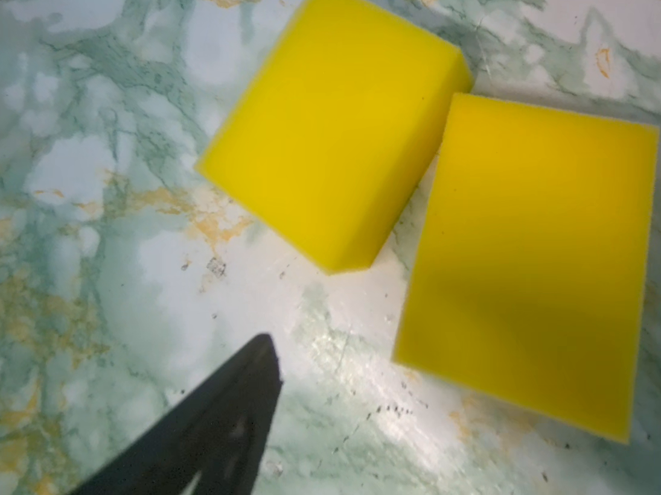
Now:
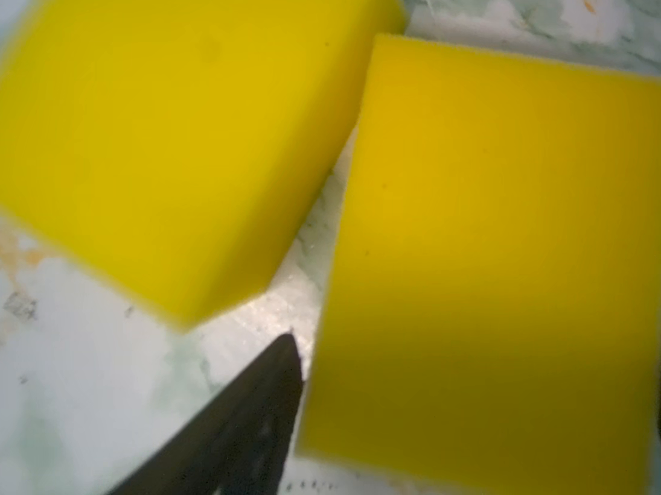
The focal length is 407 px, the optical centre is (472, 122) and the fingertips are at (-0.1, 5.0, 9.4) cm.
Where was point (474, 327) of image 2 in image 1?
[511, 288]
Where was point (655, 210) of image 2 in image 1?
[637, 213]
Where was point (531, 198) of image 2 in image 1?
[551, 202]
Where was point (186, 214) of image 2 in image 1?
[333, 201]
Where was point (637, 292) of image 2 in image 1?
[623, 270]
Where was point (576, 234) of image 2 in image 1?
[581, 228]
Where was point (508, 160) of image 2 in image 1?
[536, 176]
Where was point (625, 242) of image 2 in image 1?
[615, 234]
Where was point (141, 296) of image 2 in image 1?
[304, 250]
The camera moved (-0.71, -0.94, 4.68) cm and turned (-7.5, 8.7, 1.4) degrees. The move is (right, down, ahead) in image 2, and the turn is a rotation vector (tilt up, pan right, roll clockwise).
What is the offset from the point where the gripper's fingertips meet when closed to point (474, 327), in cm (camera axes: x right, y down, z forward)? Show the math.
In image 1: (511, 288)
Lens distortion: small
Without the rotation = (511, 288) rotated by (7.5, -8.7, -1.4) degrees = (452, 228)
Parallax in y = 228 - 327 = -99 px
Pixels from centre = 228 - 122 = 106 px
Depth = (focal length * move down - pixels from centre * move ahead) / parallax = (407 * (-0.94) - 106 * 4.68) / (-99) = (-382.58 - 496.08) / (-99) = -878.66 / (-99) = 8.9 cm
Right of the camera: about 0.0 cm
Down from the camera: about 4.2 cm
Offset = (right, down, depth) - fingertips = (0.0, 4.2, 8.9) - (-0.1, 5.0, 9.4) = (0.1, -0.8, -0.5) cm
If I closed now, would that point be between the fingertips? yes
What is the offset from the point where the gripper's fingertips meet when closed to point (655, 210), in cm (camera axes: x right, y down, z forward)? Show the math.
In image 1: (637, 213)
Lens distortion: small
Without the rotation = (637, 213) rotated by (7.5, -8.7, -1.4) degrees = (568, 152)
Parallax in x = 568 - 655 = -87 px
Pixels from centre = 568 - 472 = 96 px
Depth = (focal length * move right - pixels from centre * move ahead) / parallax = (407 * (-0.71) - 96 * 4.68) / (-87) = (-288.97 - 449.28) / (-87) = -738.25 / (-87) = 8.5 cm
Right of the camera = (x - centre x) * depth / focal length = (655 - 472) * 8.5 / 407 = 3.8 cm
Down from the camera = (y - centre y) * depth / focal length = (210 - 122) * 8.5 / 407 = 1.8 cm
Offset = (right, down, depth) - fingertips = (3.8, 1.8, 8.5) - (-0.1, 5.0, 9.4) = (3.9, -3.2, -0.9) cm
If I closed now, would that point be between the fingertips? no
